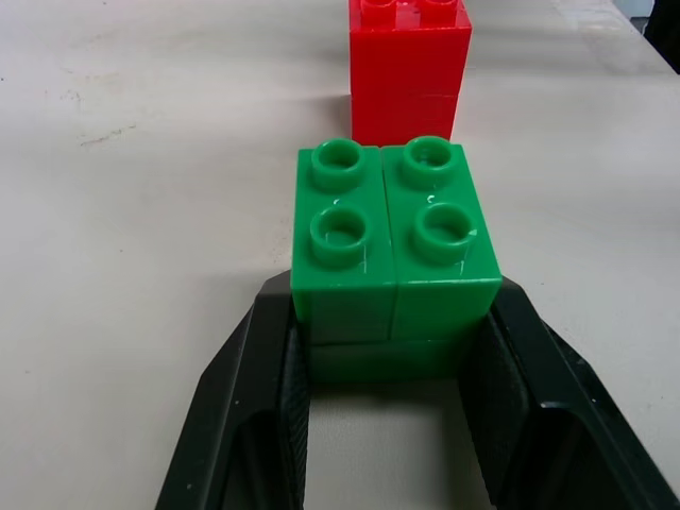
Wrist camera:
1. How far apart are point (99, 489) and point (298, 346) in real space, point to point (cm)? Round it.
Looks like 5 cm.
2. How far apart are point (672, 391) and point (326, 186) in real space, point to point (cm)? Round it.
Looks like 8 cm.
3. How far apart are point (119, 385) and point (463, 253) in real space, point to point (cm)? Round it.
Looks like 8 cm.
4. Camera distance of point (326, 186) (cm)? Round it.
About 8 cm.
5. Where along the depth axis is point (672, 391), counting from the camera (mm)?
Roughly 86 mm from the viewpoint.
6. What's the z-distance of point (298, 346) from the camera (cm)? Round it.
About 8 cm from the camera.
